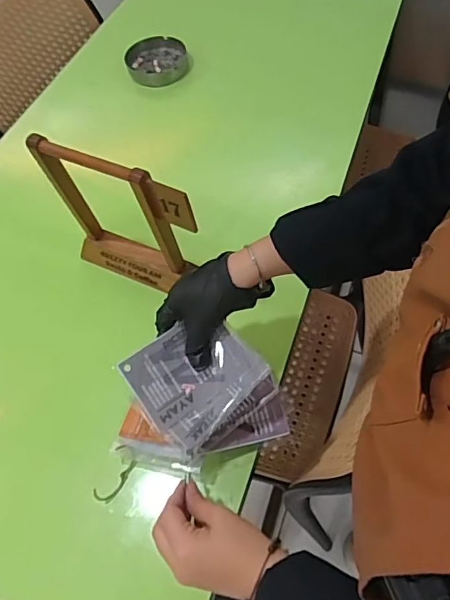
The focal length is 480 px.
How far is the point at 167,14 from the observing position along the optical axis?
2.986 ft

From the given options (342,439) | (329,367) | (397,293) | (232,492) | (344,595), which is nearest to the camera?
(344,595)

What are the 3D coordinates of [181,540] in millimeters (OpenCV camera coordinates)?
(-34, 202, 447)

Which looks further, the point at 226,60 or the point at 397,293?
the point at 226,60

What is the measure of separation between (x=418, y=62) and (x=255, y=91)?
1.285 ft

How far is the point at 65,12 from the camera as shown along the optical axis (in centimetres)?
108.2

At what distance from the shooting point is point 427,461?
0.861ft

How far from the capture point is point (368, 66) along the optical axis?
112.8 centimetres

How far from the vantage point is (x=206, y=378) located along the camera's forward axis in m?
0.52

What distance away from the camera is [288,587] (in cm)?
43.9

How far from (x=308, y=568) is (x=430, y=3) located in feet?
3.58

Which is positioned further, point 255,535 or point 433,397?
point 255,535

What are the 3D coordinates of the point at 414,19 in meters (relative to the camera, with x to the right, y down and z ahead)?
(0.423, -0.626, 0.973)

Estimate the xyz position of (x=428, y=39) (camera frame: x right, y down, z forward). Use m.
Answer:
(0.465, -0.595, 1.000)

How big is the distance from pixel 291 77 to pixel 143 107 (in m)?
0.36

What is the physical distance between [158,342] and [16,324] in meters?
0.30

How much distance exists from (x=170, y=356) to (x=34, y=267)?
12.86 inches

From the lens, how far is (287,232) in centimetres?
46.8

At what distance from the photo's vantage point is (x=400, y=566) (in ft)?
0.84

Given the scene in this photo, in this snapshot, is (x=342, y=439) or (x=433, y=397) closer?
(x=433, y=397)

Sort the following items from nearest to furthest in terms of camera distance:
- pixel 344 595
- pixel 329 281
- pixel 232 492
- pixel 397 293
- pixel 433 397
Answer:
pixel 433 397, pixel 344 595, pixel 329 281, pixel 232 492, pixel 397 293

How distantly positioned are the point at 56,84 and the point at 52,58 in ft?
0.84

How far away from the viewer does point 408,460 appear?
0.906 ft
